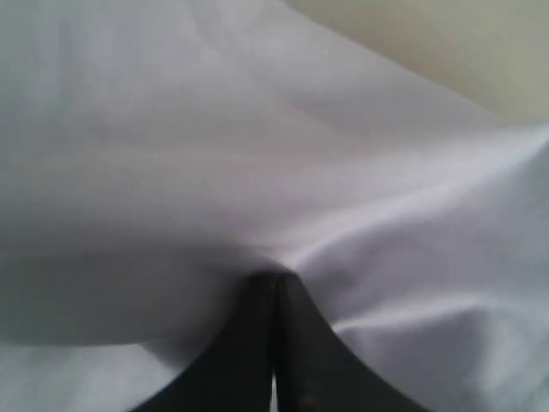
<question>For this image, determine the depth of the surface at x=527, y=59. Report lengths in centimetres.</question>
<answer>Around 13.5 cm.</answer>
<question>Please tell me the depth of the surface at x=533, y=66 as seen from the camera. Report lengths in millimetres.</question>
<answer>That's 136 mm.</answer>
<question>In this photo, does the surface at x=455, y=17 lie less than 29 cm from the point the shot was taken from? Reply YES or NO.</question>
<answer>YES</answer>
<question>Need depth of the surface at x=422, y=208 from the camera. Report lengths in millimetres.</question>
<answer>139 mm or so.</answer>
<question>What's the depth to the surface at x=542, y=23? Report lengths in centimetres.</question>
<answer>The depth is 13.5 cm.</answer>
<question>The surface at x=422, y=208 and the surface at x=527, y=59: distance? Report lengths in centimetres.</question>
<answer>5.7 cm</answer>
